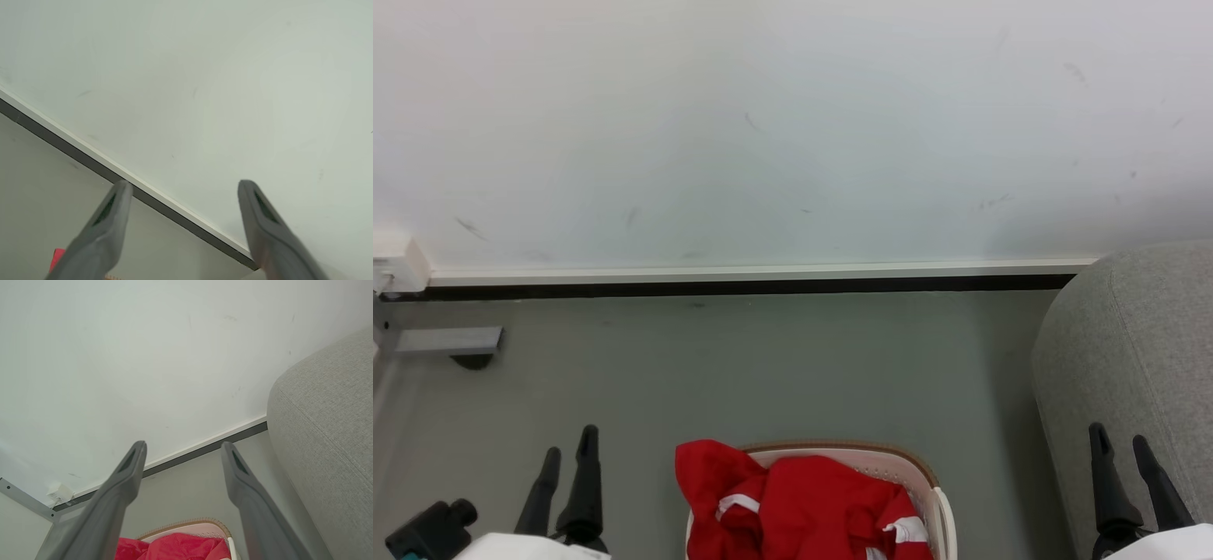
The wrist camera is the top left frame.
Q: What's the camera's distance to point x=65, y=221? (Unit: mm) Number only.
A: 604
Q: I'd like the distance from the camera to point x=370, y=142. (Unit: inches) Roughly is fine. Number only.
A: 28
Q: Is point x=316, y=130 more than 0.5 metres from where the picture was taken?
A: yes
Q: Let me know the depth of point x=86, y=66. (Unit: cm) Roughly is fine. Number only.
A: 63
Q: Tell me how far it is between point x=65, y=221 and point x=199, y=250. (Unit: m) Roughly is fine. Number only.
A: 0.46
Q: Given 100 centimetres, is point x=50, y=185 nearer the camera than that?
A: yes
